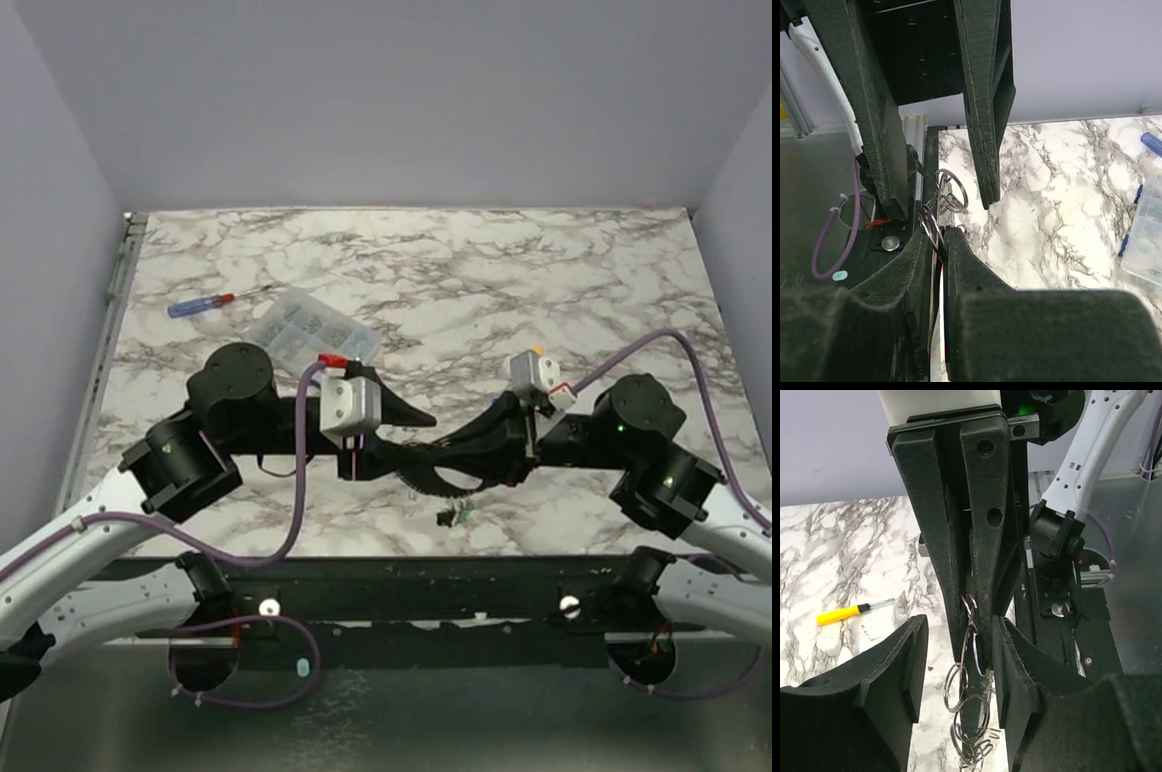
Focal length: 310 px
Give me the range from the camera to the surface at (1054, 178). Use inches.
24.0

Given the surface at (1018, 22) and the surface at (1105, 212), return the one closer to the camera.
surface at (1105, 212)

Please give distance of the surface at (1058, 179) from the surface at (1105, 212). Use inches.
4.1

